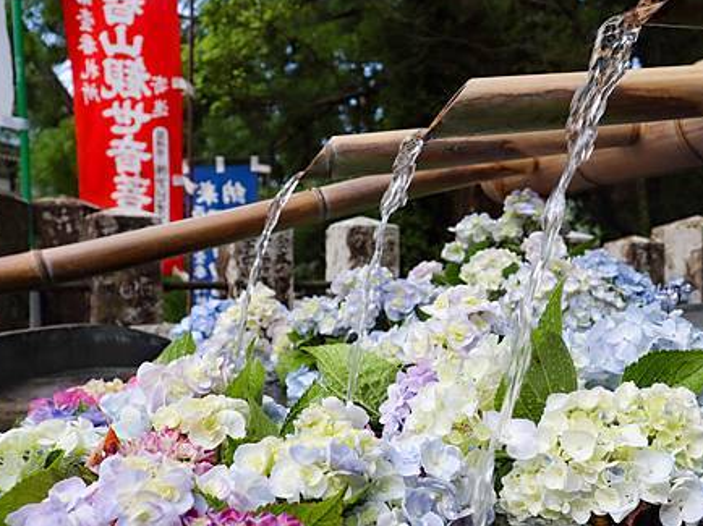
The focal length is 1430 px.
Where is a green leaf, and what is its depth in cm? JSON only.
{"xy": [545, 364], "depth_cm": 118.0}
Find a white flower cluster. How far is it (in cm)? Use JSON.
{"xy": [611, 457], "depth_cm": 109.9}
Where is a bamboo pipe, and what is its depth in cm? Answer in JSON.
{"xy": [624, 102], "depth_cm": 109.2}
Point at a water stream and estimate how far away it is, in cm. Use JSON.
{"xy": [553, 222], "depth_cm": 112.0}
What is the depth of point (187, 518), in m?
0.924
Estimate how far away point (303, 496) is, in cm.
94.4
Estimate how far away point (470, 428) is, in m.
1.121
